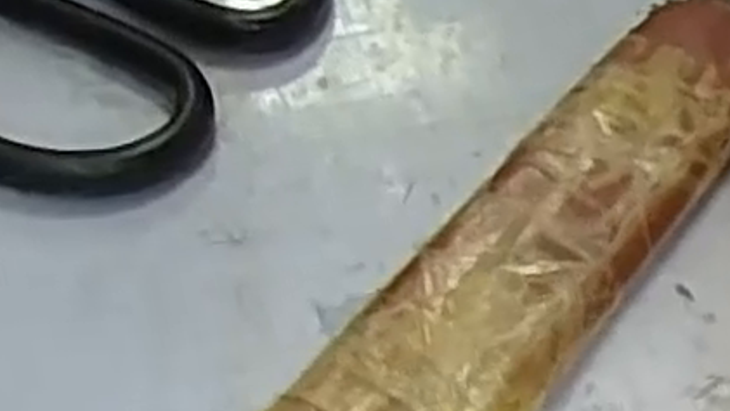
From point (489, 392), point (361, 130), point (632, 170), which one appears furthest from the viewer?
point (361, 130)

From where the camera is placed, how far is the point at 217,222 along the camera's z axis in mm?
281

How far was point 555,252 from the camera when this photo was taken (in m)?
0.252

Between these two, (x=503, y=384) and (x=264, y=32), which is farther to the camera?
(x=264, y=32)

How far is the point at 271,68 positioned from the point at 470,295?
0.088 m

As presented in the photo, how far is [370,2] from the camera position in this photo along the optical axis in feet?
1.047

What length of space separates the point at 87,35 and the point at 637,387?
0.499 feet

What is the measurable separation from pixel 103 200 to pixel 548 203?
9.7 cm

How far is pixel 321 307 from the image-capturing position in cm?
26.7

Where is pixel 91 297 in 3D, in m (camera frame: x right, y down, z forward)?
(-0.057, 0.019, 0.271)

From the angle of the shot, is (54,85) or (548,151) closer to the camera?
(548,151)

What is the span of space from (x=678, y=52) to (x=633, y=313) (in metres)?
0.063

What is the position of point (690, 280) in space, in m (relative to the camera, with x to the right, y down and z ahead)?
(0.069, 0.016, 0.268)

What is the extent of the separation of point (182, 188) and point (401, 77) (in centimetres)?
6.0

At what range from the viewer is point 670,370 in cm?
25.3

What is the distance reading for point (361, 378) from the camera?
0.237 meters

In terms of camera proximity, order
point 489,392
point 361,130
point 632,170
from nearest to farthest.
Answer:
point 489,392 → point 632,170 → point 361,130

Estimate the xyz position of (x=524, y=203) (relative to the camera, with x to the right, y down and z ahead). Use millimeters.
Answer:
(33, 0, 260)

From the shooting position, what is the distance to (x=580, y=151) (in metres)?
0.268

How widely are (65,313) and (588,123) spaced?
11.7cm

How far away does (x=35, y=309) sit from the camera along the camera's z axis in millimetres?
268

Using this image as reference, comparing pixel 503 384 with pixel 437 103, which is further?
pixel 437 103

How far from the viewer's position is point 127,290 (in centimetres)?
27.1
